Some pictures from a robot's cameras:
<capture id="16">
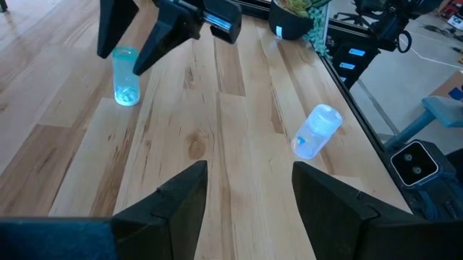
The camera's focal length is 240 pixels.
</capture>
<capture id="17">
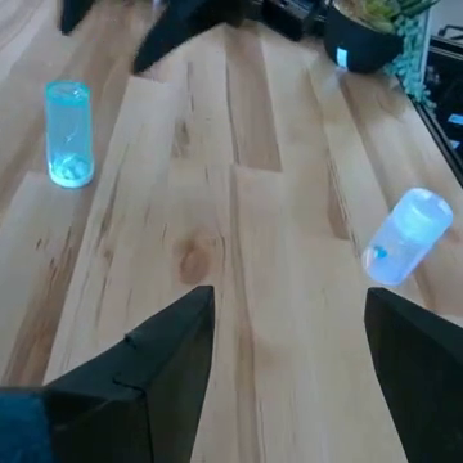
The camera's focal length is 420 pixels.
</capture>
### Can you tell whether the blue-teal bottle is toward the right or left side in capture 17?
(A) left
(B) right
A

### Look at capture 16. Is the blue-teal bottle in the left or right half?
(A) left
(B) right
B

